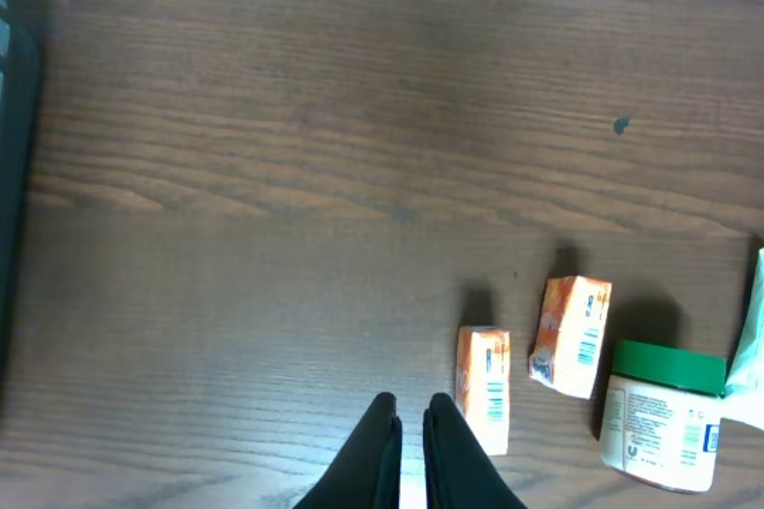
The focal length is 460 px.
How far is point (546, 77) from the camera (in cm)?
35.7
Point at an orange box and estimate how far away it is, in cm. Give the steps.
Location: (563, 362)
Edge pixels: (558, 390), (581, 276)
Apparent span = sqrt((581 - 558)^2 + (390 - 276)^2) = 116 px
Actual span ≈ 7.3 cm
Depth = focal length * actual span / apparent span = 460 * 7.3 / 116 = 28.9 cm
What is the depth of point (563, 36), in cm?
36.1
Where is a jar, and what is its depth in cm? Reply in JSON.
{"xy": [667, 381], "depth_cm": 28.0}
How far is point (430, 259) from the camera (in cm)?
33.7
